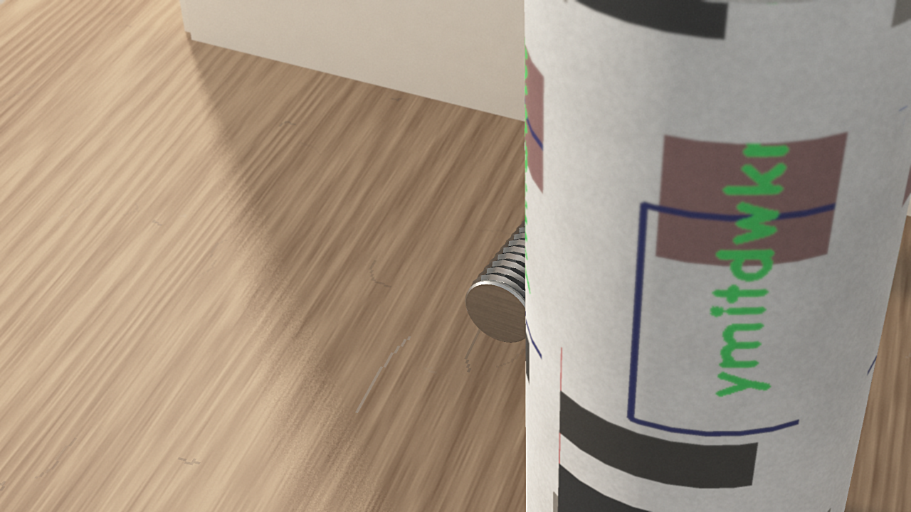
distance camera to the spot at pixel (577, 342): 18.9 centimetres
greater camera distance (the spot at pixel (435, 160), the spot at pixel (520, 352)): The spot at pixel (435, 160)
depth at the spot at pixel (611, 227): 17.3 centimetres
3D distance between the spot at pixel (518, 19) and the spot at pixel (611, 227): 18.8 centimetres
the spot at pixel (576, 452) camera distance: 20.2 centimetres
farther item, the spot at pixel (548, 132) vs the spot at pixel (518, 19): The spot at pixel (518, 19)
true distance the spot at pixel (577, 342) to the spot at pixel (520, 352): 10.8 centimetres
